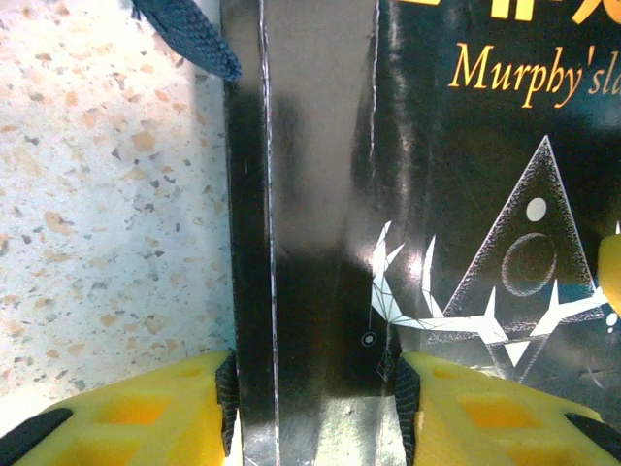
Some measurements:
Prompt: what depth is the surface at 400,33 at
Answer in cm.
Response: Looks like 7.6 centimeters.

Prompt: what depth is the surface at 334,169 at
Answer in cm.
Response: Looks like 7.8 centimeters.

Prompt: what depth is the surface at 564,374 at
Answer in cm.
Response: Looks like 11.0 centimeters.

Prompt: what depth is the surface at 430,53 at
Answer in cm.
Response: Looks like 7.8 centimeters.

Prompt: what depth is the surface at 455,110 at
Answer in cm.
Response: Looks like 8.2 centimeters.

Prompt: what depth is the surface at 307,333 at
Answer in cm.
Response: Looks like 8.5 centimeters.

